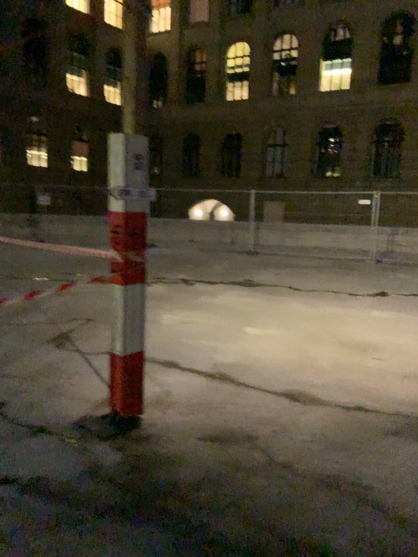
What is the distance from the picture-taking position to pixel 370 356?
475 cm

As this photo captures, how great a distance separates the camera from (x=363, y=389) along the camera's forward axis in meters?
4.06

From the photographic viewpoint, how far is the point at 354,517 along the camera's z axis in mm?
2363

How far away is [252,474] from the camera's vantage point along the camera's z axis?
274cm

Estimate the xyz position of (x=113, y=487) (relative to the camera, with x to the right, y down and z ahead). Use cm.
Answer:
(-53, 119, 259)

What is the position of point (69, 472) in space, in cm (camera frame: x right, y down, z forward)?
(-81, 117, 272)

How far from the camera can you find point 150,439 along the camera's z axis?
10.3 feet

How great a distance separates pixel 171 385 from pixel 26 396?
1209 millimetres

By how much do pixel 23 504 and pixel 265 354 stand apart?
9.54 feet

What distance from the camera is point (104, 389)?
3.89 metres

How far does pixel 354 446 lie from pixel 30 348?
11.3 ft

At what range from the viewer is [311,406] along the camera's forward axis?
3.75 metres

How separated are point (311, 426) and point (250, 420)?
0.44 meters

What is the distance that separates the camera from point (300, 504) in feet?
8.05

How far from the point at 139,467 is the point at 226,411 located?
101 cm

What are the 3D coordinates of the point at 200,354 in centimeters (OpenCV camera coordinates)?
(-8, 86, 487)

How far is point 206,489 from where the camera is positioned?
2588 mm
